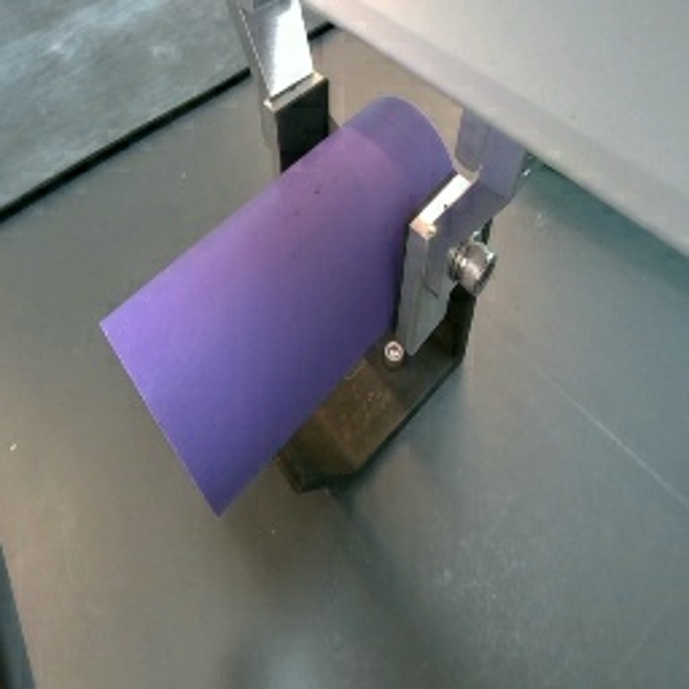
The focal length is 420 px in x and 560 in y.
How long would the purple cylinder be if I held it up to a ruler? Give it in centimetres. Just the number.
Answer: 9.9
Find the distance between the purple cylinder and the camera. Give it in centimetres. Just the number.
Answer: 10.9
